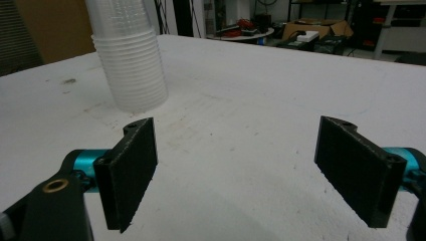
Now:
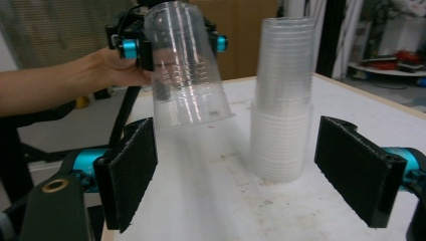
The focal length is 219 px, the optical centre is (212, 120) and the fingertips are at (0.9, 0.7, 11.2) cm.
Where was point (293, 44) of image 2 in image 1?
out of view
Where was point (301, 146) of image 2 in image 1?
[159, 68]
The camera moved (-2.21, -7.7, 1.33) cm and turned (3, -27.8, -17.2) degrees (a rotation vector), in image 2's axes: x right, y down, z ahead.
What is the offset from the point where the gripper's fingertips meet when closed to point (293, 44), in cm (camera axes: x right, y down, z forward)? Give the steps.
Match in image 1: out of view, so can't triangulate
Depth by eye: about 20.2 cm
Right of the camera = (x - centre x) * depth / focal length = (293 - 212) * 20.2 / 219 = 7.5 cm
Down from the camera = (y - centre y) * depth / focal length = (44 - 120) * 20.2 / 219 = -7.0 cm
Offset = (right, down, depth) - fingertips = (7.5, -7.0, 20.2) - (0.9, 0.7, 11.2) = (6.6, -7.7, 9.0) cm
Between the fingers? no
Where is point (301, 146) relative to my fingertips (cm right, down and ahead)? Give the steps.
Match in image 1: (159, 68)
Lens distortion: small
With the camera's turn undone = (159, 68) rotated by (-3, 27.8, 17.2) degrees = (282, 82)
Disparity in y = 82 - 146 = -64 px
Pixels from centre = 82 - 120 = -38 px
Depth = (focal length * move down - pixels from centre * move ahead) / disparity = (219 * (-7.7) - (-38) * 1.33) / (-64) = (-1686.3 - (-50.54)) / (-64) = -1635.76 / (-64) = 25.6 cm
Right of the camera = (x - centre x) * depth / focal length = (301 - 212) * 25.6 / 219 = 10.4 cm
Down from the camera = (y - centre y) * depth / focal length = (146 - 120) * 25.6 / 219 = 3.0 cm
Offset = (right, down, depth) - fingertips = (10.4, 3.0, 25.6) - (0.9, 0.7, 11.2) = (9.5, 2.3, 14.4) cm
Between the fingers? no
